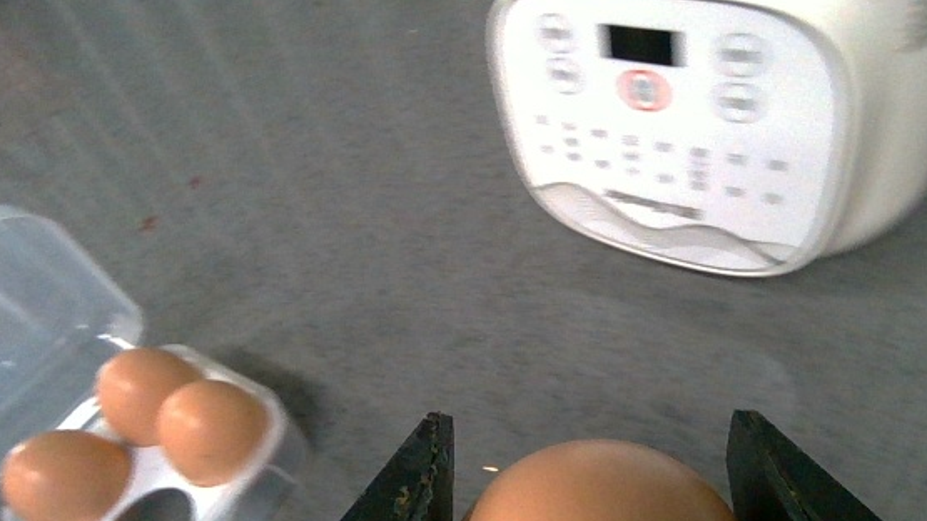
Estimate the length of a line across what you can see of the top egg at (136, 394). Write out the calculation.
True size: about 4.0 cm
Edge pixels: (114, 430), (163, 351)
Size in the image = sqrt((163 - 114)^2 + (430 - 351)^2) = 93 px
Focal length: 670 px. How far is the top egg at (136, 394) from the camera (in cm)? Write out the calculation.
Depth = focal length * true size / size in the image = 670 * 4.0 / 93 = 28.8 cm
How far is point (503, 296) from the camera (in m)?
0.350
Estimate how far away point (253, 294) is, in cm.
40.1
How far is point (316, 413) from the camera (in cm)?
32.9
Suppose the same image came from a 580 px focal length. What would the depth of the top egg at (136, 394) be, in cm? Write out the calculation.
Depth = focal length * true size / size in the image = 580 * 4.0 / 93 = 24.9 cm
